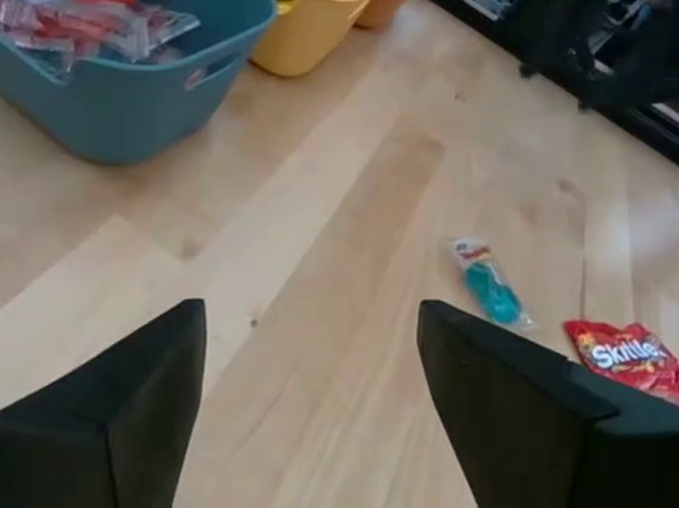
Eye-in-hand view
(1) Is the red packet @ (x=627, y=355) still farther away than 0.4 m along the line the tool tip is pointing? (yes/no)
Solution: no
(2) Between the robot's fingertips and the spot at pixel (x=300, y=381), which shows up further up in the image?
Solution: the robot's fingertips
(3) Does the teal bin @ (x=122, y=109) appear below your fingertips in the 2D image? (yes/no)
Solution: no
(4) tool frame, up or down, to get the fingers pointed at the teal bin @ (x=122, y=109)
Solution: up
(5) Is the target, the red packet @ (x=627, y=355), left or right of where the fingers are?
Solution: right
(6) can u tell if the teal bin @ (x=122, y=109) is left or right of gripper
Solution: left
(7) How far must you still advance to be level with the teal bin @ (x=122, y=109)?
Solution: 14.4 cm
